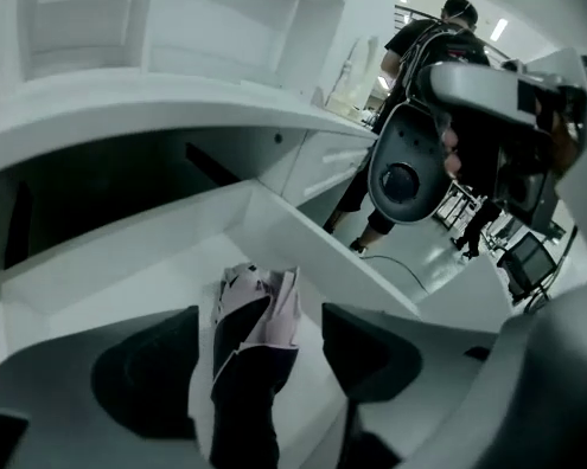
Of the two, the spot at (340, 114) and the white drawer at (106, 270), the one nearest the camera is the white drawer at (106, 270).
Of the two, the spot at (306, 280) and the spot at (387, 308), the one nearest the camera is the spot at (387, 308).
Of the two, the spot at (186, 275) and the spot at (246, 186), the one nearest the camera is the spot at (186, 275).
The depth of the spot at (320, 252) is 243 mm.
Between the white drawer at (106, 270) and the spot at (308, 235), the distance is 259 mm.
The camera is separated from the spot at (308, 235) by 245 mm.
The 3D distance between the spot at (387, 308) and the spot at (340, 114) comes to 1376 mm.
